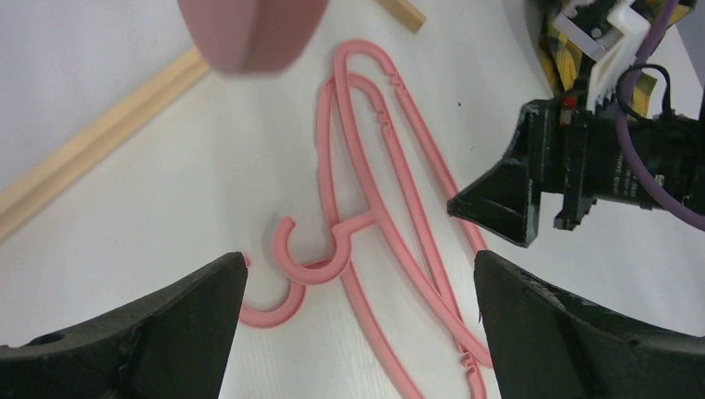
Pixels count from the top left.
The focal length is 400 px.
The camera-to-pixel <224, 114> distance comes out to 42 cm.
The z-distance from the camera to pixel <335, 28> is 49 cm.
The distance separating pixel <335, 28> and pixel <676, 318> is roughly 59 cm.
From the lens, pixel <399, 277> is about 43 cm away.
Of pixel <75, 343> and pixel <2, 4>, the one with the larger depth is pixel <2, 4>.
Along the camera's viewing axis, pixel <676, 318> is 52 cm out.
